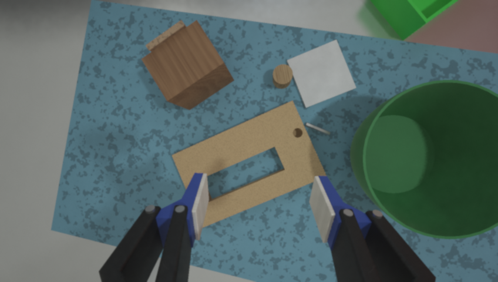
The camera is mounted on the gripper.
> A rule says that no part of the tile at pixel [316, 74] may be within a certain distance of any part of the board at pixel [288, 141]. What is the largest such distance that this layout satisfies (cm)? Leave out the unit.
1.6
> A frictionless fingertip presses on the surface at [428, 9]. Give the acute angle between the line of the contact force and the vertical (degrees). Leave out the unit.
0
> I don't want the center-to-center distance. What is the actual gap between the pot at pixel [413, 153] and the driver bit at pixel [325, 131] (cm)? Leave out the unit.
3.2
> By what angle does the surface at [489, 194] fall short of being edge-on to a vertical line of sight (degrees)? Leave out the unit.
7
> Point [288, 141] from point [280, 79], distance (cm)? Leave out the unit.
9.0
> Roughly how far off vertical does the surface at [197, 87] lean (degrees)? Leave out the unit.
0
